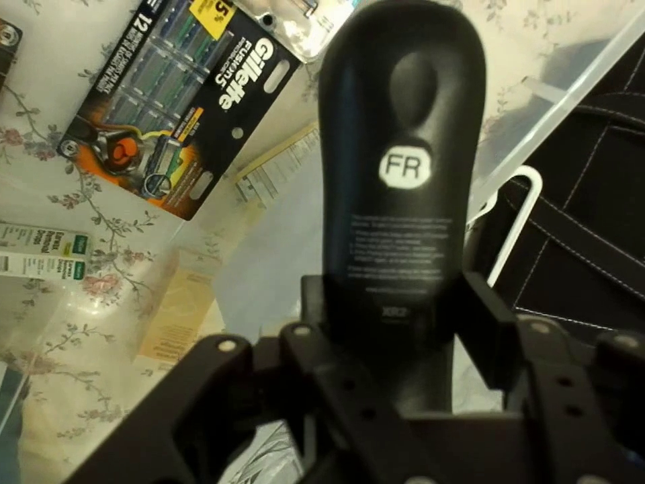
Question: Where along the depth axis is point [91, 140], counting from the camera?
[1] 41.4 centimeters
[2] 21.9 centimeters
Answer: 1

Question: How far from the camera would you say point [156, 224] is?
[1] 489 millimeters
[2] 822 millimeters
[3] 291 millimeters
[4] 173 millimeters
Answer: 1

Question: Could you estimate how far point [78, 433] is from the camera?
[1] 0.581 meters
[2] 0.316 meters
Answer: 1

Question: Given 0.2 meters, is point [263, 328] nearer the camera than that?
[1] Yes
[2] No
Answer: 2

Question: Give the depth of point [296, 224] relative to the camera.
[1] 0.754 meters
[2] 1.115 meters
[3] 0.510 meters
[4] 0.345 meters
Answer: 4

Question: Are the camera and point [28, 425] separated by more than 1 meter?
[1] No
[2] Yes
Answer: 1

